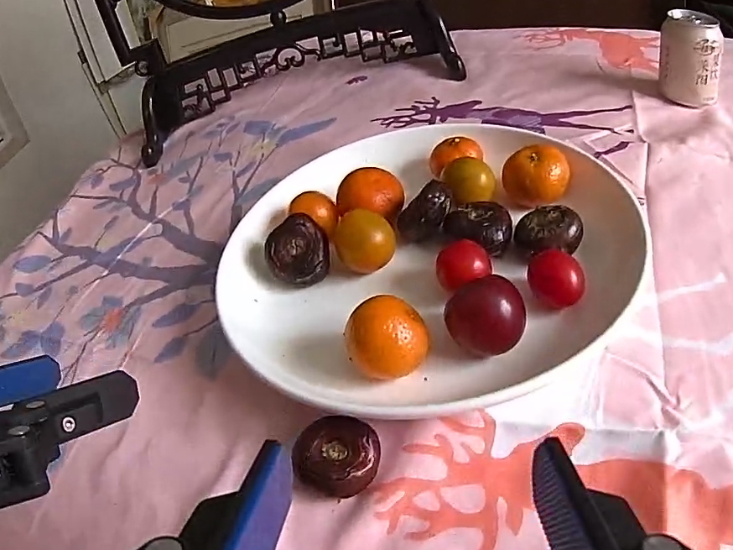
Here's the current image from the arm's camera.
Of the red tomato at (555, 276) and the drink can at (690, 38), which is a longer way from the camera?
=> the drink can
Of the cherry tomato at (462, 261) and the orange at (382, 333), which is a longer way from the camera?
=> the cherry tomato
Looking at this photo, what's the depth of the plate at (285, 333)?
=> 28.9 centimetres
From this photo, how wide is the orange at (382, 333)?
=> 4.0 centimetres
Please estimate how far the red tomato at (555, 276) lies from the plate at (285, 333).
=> 15.2 centimetres
